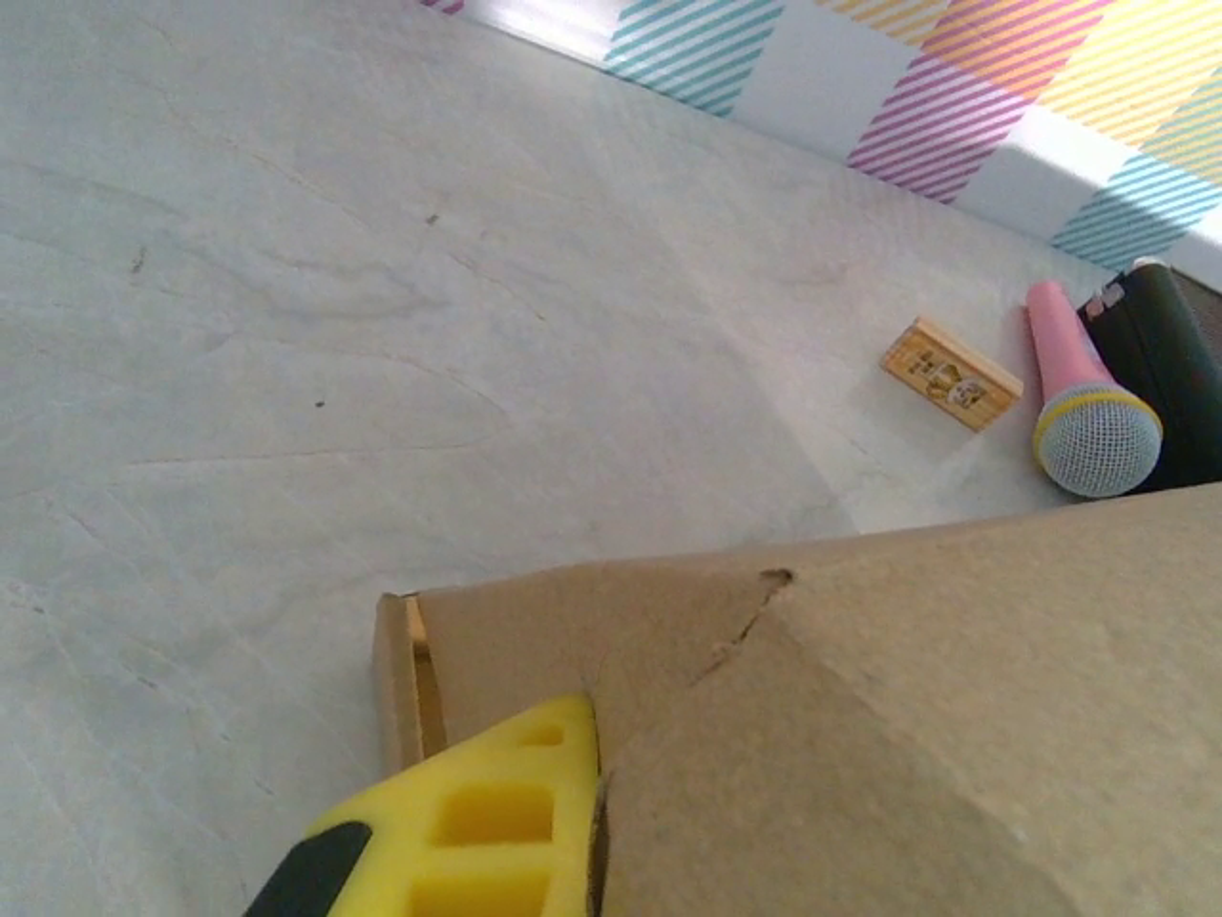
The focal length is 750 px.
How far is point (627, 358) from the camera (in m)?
0.313
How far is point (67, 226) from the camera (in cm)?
25.2
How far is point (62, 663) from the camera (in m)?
0.179
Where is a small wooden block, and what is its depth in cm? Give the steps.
Location: (930, 362)
Edges: (898, 338), (1004, 409)
Size in the image = √((1004 - 898)² + (409 - 338)²) = 128 px
Actual size ≈ 6.1 cm
Depth = focal length · actual size / size in the image = 750 · 6.1 / 128 = 35.7 cm
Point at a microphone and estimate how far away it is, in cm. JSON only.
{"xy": [1096, 440], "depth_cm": 33.8}
